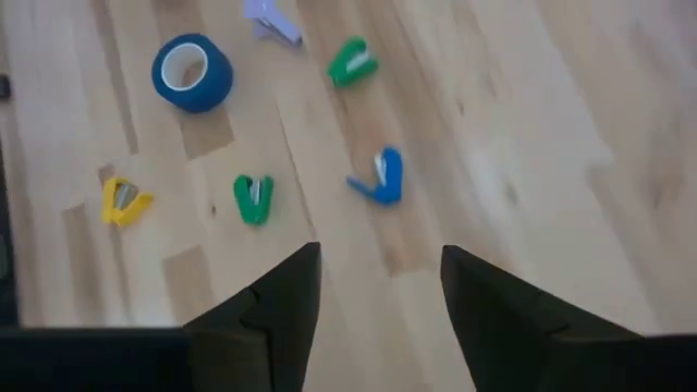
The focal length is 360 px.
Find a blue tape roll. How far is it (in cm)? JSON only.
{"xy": [190, 49], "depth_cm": 29.8}
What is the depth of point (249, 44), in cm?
31.5
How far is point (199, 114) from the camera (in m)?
0.312
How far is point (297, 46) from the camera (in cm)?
30.5
